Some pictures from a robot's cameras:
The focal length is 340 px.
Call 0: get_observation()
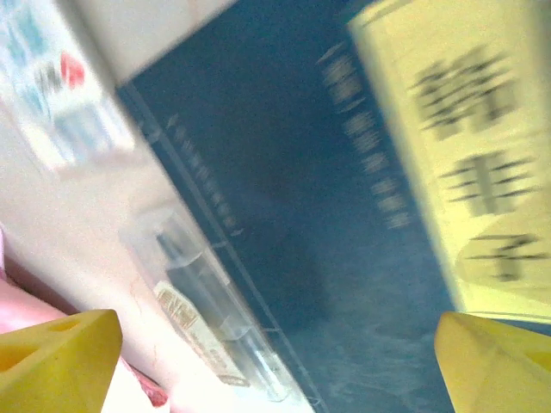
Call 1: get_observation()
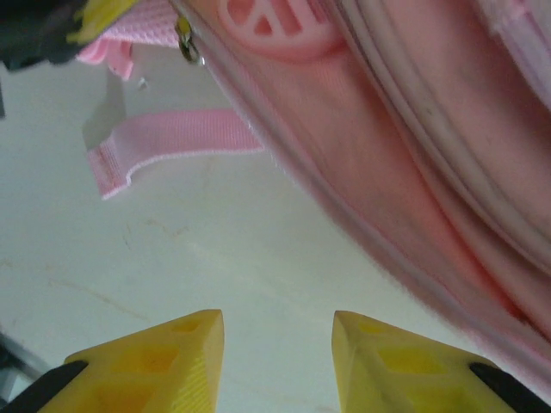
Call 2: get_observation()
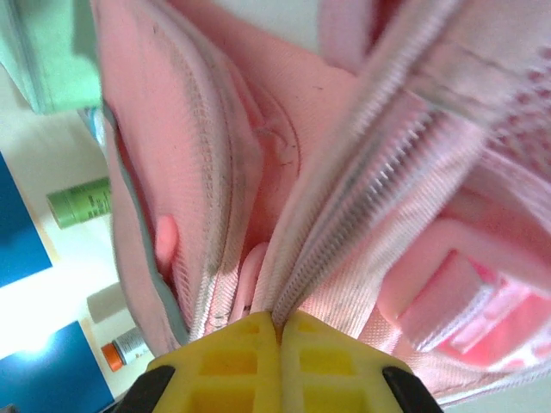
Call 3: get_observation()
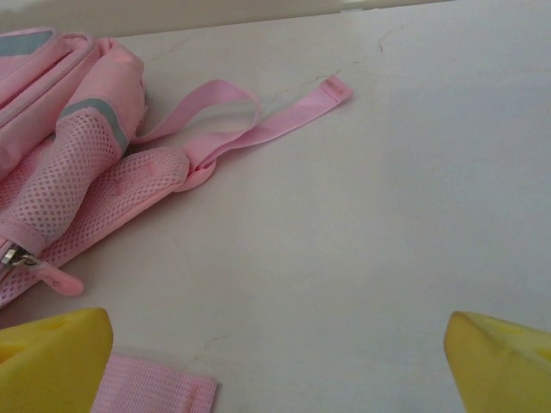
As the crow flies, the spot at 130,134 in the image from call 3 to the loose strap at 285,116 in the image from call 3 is 11.4cm.
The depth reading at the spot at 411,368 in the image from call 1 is 7.3cm.
